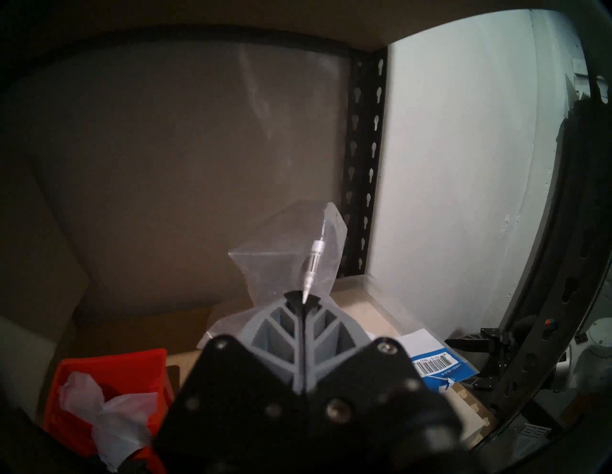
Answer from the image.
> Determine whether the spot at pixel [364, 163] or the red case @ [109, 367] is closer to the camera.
The red case @ [109, 367]
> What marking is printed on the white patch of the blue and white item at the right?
A barcode
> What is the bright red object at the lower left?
It is an open plastic bin.
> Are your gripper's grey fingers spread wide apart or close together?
The grey fingers are close together.
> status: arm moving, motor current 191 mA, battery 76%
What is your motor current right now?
191 mA
